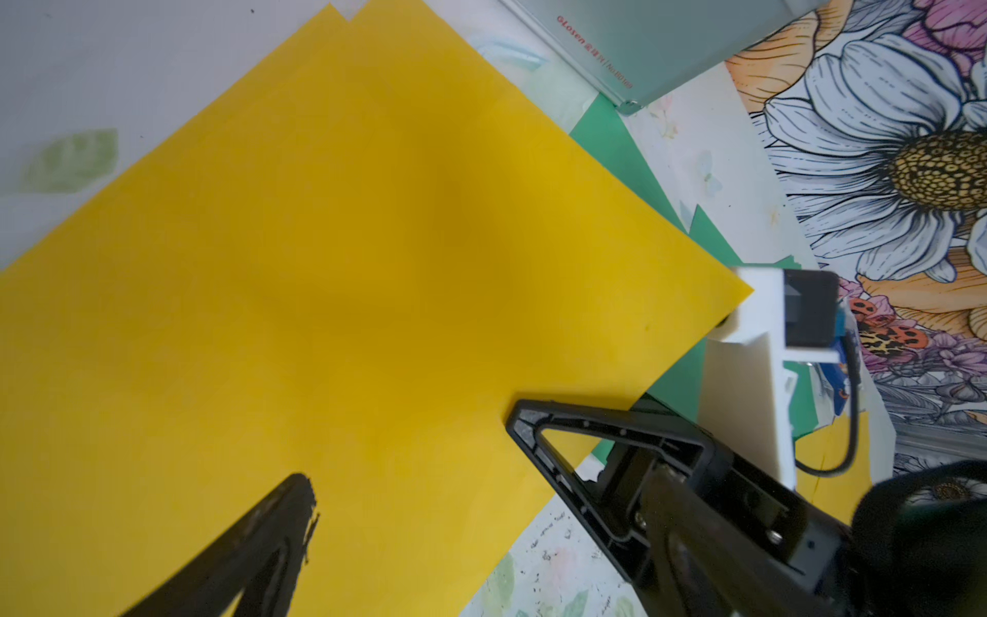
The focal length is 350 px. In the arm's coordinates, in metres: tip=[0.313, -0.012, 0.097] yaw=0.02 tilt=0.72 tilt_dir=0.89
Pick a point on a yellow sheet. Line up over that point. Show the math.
Yellow sheet: pixel (368, 260)
Going straight down, the gripper lands at: (403, 424)
Gap right in the picture ≈ -0.016 m
Gap up in the picture ≈ 0.071 m
Picture right, in the arm's axes = (cos(yaw), sin(yaw)) = (cos(0.02), sin(0.02)) = (1.000, 0.020)
Picture up, in the arm's axes = (-sin(yaw), cos(yaw)) = (-0.020, 1.000)
Move = gap right · picture right + gap up · picture up = -0.016 · (1.000, 0.020) + 0.071 · (-0.020, 1.000) = (-0.017, 0.071) m
Target = tip + move = (0.313, -0.012) + (-0.017, 0.071) = (0.296, 0.059) m
Length of the move = √((-0.017)² + 0.071²) = 0.073 m
Lined up before moving (within 0.02 m)? 0.073 ≥ 0.02, so no
